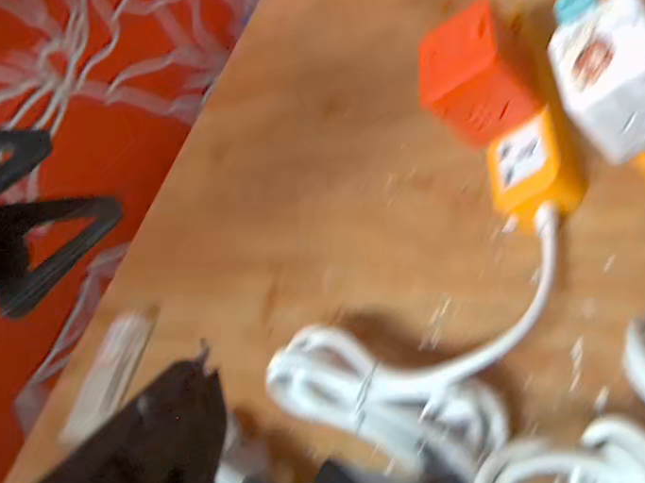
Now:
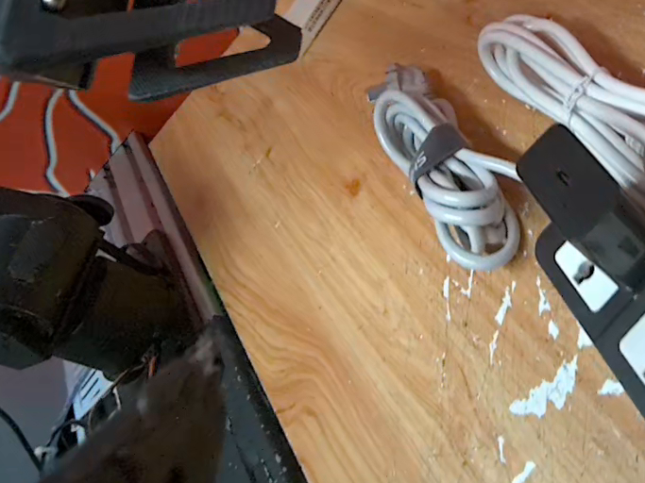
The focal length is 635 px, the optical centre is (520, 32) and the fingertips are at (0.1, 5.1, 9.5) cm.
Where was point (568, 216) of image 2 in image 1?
out of view
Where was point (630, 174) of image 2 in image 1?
[418, 461]
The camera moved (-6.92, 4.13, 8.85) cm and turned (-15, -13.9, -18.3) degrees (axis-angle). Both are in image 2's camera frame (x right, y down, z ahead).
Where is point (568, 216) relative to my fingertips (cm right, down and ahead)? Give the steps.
In image 1: out of view, so can't triangulate
Estimated depth ≈ 24.2 cm
Right of the camera ≈ 1.8 cm
Down from the camera ≈ 6.6 cm
From the fingertips = (right, down, depth) − fingertips = (1.8, 6.6, 24.2) − (0.1, 5.1, 9.5) = (1.7, 1.5, 14.7) cm
Is that point where the fingertips would close? no
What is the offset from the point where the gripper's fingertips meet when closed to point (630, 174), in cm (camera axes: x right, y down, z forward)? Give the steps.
In image 1: (418, 461)
Lens distortion: small
Corrected for the turn = (418, 461) rotated by (15, 13.9, 18.3) degrees = (487, 223)
Disparity in x = 487 − 630 = -143 px
Pixels from centre = 487 − 520 = -33 px
Depth = (focal length × move right − pixels from centre × move ahead) / disparity = (635 × (-6.92) − (-33) × 8.85) / (-143) = (-4394.2 − (-292.05)) / (-143) = -4102.15 / (-143) = 28.7 cm
Right of the camera ≈ 5.0 cm
Down from the camera ≈ 6.0 cm
From the fingertips = (right, down, depth) − fingertips = (5.0, 6.0, 28.7) − (0.1, 5.1, 9.5) = (4.9, 0.9, 19.2) cm
Is that point where the fingertips would close? no
